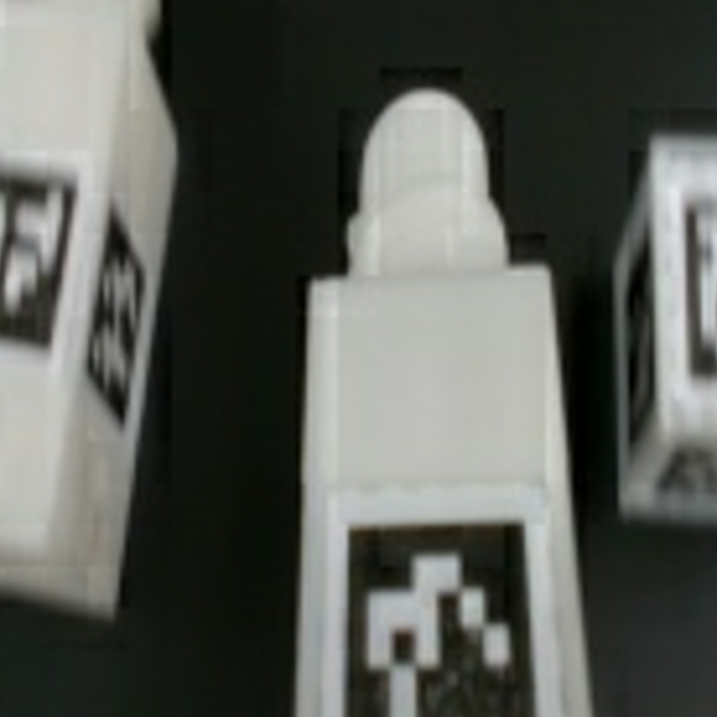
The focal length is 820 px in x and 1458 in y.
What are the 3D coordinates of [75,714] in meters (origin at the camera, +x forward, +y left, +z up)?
(0.157, 0.054, -0.038)

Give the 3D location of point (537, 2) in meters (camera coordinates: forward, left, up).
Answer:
(0.183, -0.040, 0.044)

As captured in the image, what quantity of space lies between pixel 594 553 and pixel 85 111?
104 millimetres

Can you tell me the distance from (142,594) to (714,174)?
0.114m

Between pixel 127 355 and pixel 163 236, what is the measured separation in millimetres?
22

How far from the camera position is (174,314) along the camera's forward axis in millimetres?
173

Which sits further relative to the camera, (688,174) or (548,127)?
(548,127)

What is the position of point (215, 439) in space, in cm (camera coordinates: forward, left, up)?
(16.7, 2.9, -0.9)

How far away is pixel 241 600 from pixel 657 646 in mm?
80

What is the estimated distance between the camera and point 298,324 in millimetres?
171

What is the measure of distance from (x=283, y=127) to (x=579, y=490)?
0.251ft

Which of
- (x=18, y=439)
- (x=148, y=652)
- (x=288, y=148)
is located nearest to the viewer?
(x=18, y=439)

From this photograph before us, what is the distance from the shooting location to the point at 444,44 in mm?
182

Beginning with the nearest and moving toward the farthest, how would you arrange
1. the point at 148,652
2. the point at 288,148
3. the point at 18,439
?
the point at 18,439, the point at 148,652, the point at 288,148

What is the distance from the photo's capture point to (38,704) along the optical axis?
0.158 m

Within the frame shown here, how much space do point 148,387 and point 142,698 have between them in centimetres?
3.6

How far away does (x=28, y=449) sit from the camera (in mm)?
136

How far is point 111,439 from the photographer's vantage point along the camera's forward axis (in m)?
0.153

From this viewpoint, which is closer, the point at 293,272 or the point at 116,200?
the point at 116,200

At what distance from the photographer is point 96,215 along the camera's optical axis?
0.144 meters

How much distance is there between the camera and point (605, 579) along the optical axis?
0.155 m

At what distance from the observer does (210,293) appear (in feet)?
0.569

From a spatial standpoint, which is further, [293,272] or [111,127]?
[293,272]
